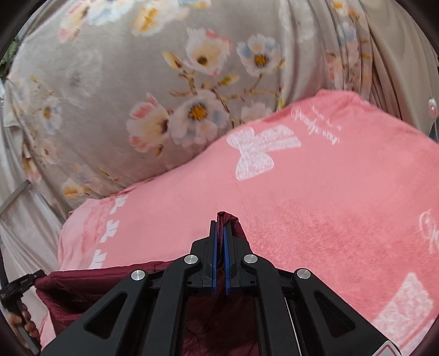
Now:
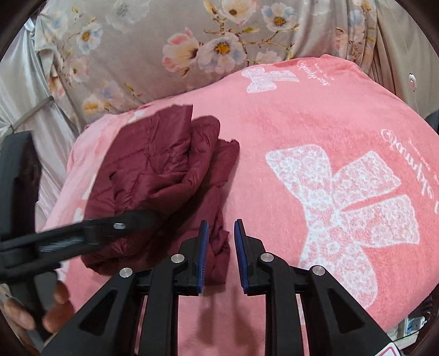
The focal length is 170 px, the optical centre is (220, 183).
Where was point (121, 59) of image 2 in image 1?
[87, 141]
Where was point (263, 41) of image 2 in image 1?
[246, 92]
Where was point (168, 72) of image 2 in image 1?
[140, 154]
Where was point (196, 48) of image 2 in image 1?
[166, 119]
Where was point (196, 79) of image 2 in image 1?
[174, 156]
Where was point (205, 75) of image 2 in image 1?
[184, 150]
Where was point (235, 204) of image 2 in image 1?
out of view
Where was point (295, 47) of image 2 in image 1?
[285, 91]
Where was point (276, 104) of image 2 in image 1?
[279, 206]
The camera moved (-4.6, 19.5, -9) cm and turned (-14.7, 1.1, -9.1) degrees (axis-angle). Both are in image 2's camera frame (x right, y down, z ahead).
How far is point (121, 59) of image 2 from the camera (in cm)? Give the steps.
Match in image 1: (87, 141)
Lens distortion: too large to triangulate
Depth by eye ≈ 51.2 cm
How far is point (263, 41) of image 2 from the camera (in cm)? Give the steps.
Match in image 1: (246, 92)
Lens distortion: too large to triangulate
Depth by eye ≈ 55.0 cm
